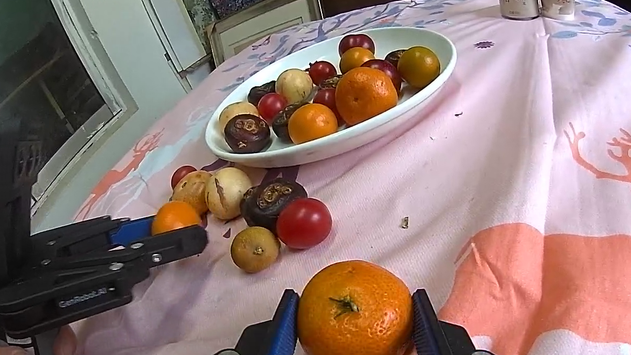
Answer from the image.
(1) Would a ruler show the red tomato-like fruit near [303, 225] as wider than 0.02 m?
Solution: yes
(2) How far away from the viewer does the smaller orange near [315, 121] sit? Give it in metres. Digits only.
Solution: 0.226
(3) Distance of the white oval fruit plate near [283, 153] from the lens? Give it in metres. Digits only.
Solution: 0.209
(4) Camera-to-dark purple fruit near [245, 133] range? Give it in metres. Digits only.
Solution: 0.260
